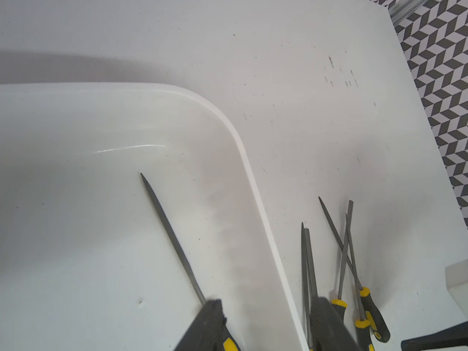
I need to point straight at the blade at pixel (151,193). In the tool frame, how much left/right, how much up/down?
left 81 mm, then down 27 mm

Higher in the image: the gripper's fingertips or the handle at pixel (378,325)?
the gripper's fingertips

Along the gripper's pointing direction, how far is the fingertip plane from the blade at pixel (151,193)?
107 mm

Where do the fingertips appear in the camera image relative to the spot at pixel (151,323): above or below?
above

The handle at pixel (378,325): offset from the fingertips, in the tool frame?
right 155 mm, then down 207 mm, then forward 113 mm

